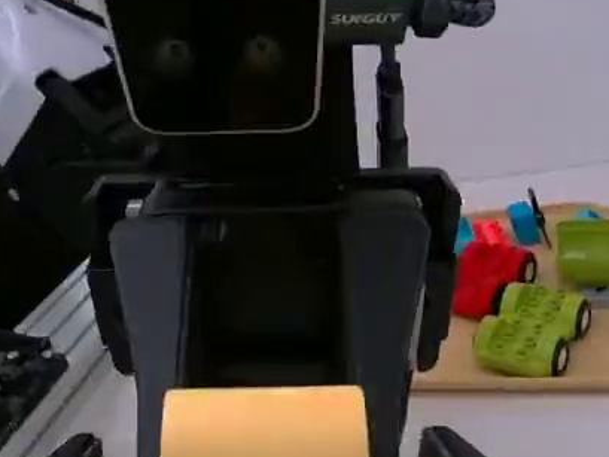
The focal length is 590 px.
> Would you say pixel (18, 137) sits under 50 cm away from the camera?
Yes.
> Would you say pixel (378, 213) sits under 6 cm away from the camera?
No.
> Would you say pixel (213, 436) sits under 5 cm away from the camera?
No.
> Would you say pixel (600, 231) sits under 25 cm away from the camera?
No.
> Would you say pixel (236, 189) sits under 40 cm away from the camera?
Yes.
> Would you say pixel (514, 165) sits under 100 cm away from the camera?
Yes.
